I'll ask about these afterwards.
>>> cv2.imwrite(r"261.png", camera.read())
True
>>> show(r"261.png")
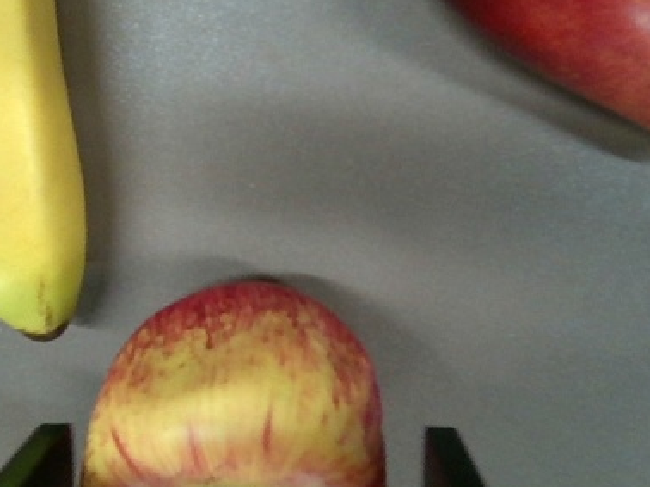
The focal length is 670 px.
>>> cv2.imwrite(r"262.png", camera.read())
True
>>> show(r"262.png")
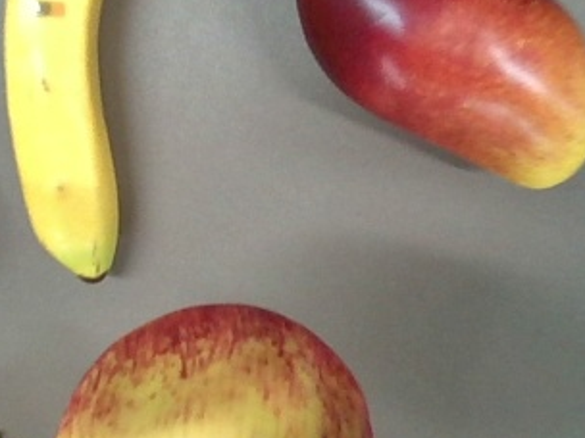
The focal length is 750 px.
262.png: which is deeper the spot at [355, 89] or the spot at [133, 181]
the spot at [133, 181]

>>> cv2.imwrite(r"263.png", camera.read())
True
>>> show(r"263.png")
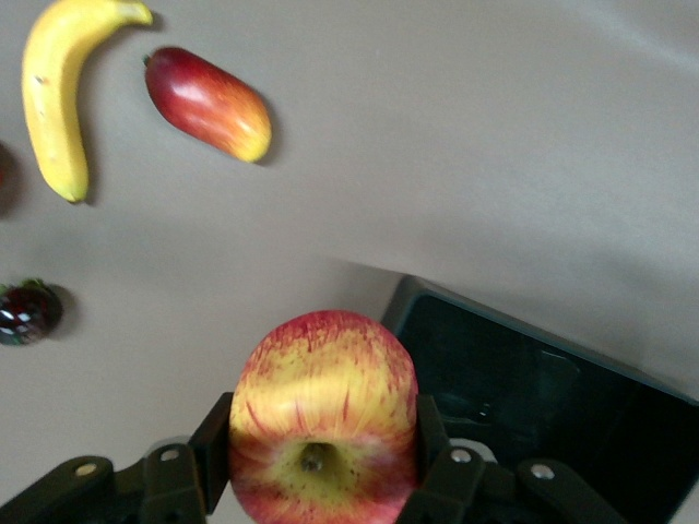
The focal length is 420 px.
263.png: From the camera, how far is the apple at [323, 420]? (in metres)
0.121 m

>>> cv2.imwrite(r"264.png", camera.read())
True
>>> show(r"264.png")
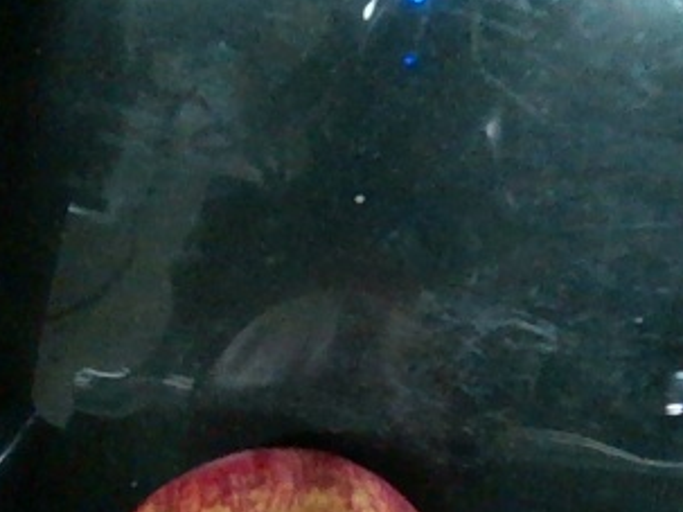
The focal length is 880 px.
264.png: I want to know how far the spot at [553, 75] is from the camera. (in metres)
0.145 m

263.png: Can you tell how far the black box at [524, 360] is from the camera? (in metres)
0.465 m

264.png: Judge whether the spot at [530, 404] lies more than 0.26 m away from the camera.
no

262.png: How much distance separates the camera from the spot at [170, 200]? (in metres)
0.310 m

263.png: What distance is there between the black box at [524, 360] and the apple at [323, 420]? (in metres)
0.400 m

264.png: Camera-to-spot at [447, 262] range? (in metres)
0.157 m

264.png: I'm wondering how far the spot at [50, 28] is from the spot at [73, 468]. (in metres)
0.088 m

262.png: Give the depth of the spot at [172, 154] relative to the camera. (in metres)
0.306 m

